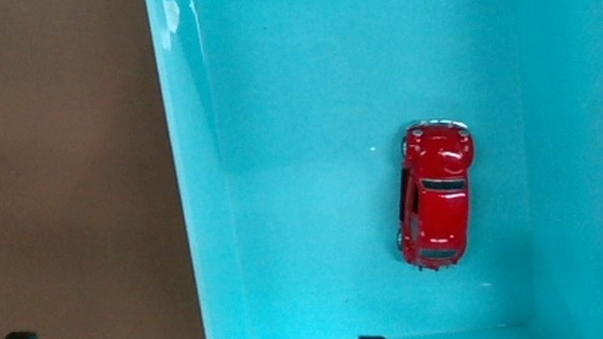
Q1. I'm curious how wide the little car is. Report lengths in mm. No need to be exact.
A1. 44

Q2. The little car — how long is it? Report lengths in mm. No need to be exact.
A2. 103

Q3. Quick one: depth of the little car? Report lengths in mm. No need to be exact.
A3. 365

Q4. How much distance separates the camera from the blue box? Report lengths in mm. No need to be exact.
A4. 385

